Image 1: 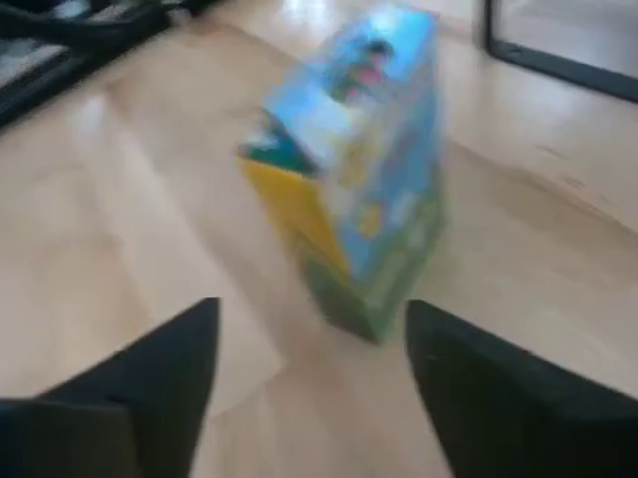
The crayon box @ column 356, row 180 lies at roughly 124 mm from the camera.
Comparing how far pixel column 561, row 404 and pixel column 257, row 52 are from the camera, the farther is pixel column 257, row 52.
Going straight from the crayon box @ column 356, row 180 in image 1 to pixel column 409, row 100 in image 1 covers 32 mm.
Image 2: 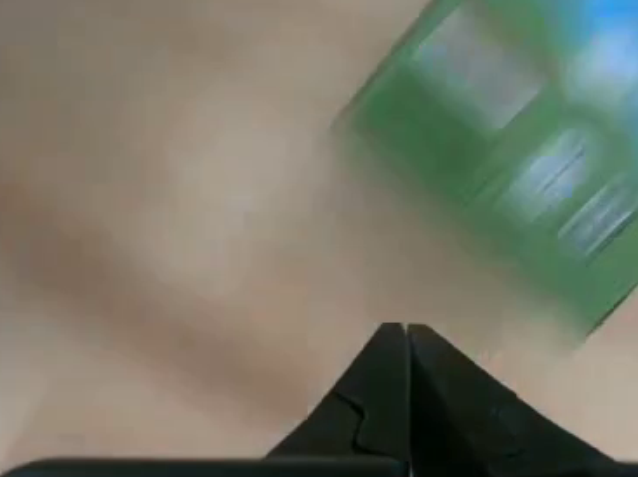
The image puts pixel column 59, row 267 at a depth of 167 mm.
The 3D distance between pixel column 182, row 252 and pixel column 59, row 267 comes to 38 mm.
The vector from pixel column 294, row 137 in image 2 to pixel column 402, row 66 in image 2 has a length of 33 mm.
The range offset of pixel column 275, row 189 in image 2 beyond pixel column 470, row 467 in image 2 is 92 mm.
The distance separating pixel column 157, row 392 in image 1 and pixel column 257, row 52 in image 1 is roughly 358 mm.
